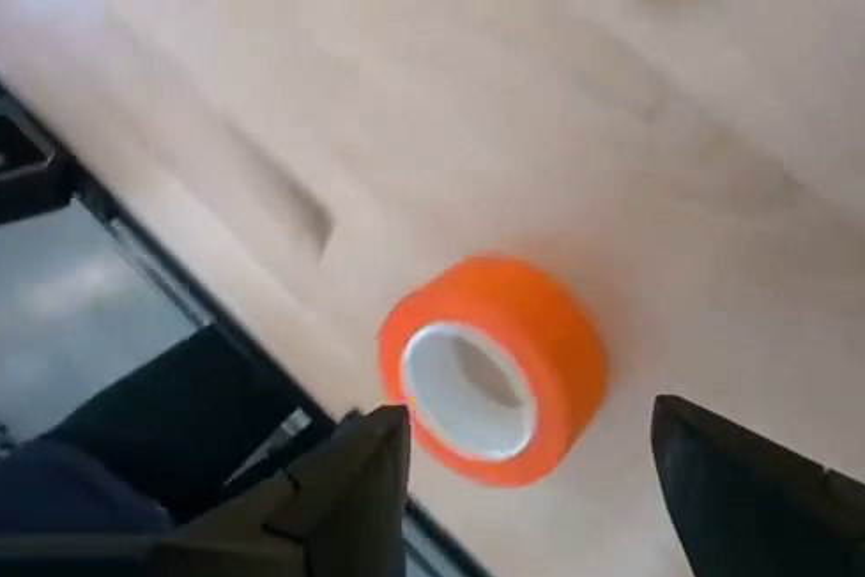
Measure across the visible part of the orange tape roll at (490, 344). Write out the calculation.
Real size ≈ 6.0 cm
Opposite edges: (437, 276), (557, 464)
Size in the image = √((557 − 437)² + (464 − 276)²) = 223 px
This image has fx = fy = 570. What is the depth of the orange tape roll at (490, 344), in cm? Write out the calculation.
Depth = focal length × real size ÷ size in the image = 570 × 6.0 ÷ 223 = 15.3 cm
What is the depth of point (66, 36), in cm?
24.5
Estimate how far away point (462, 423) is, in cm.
17.0
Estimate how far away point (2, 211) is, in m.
0.267
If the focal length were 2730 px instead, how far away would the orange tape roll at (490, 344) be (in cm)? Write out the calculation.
Depth = focal length × real size ÷ size in the image = 2730 × 6.0 ÷ 223 = 73.5 cm
